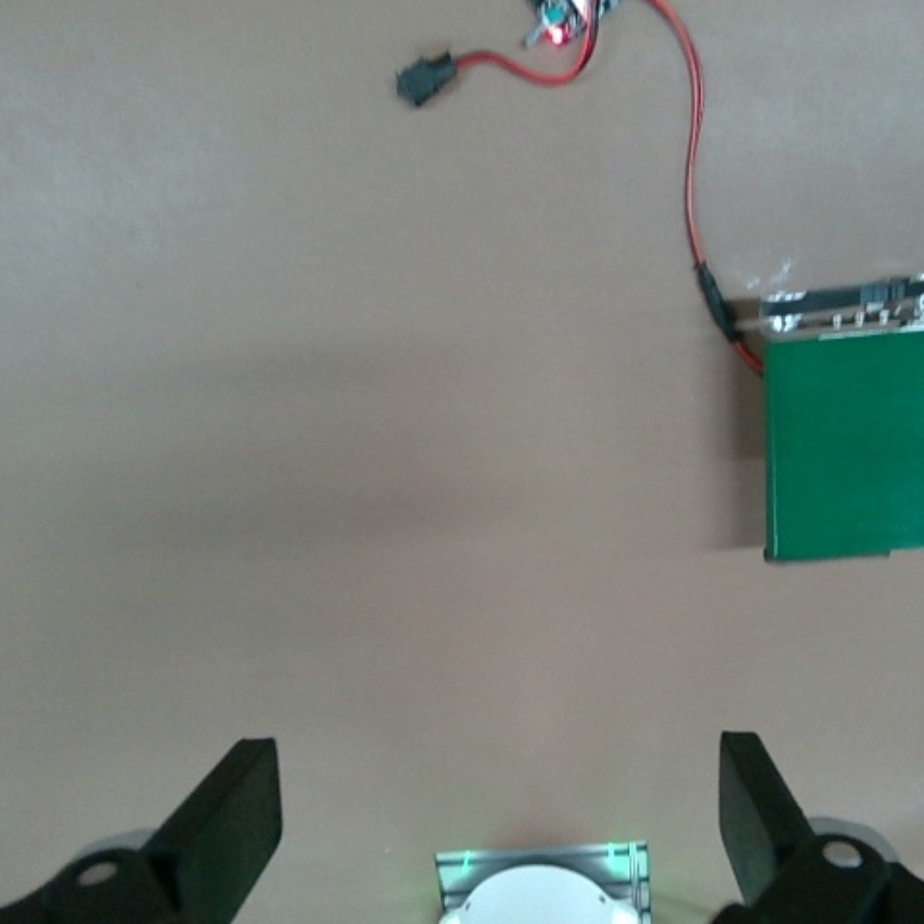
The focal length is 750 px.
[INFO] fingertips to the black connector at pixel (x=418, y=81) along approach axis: 0.320 m
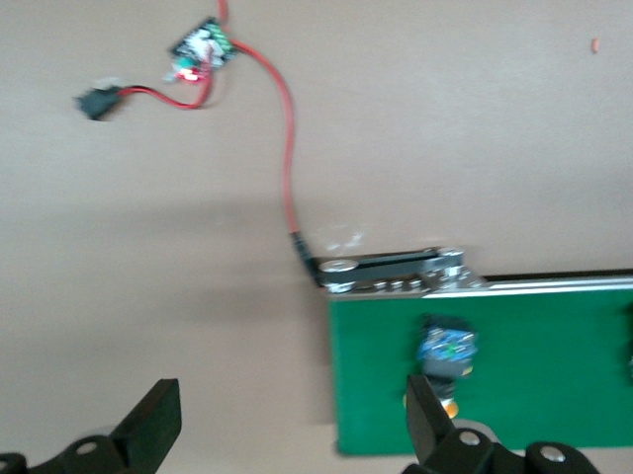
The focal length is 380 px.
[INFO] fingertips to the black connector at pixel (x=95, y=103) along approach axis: 0.188 m
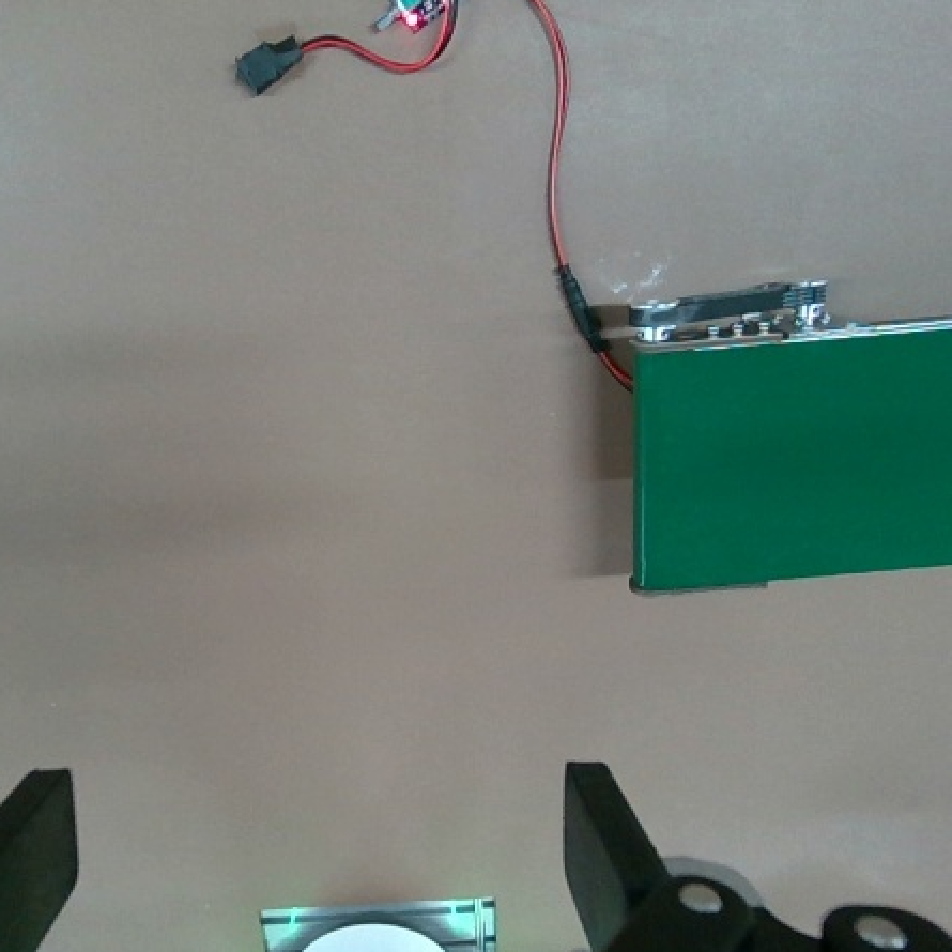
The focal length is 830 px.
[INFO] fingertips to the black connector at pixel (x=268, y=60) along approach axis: 0.329 m
